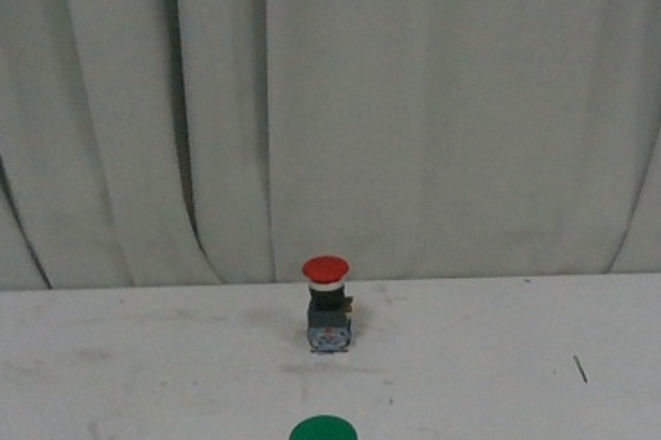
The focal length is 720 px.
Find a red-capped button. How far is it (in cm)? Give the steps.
Pixel: (322, 270)
Endpoints: (302, 270), (349, 270)
Size in pixels = 349 - 302 = 47 px
True size ≈ 3.8 cm
Depth = focal length × true size / size in pixels = 720 × 3.8 / 47 = 58.2 cm
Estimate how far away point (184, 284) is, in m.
0.710
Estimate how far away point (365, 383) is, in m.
0.566
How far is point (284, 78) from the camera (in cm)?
57.6
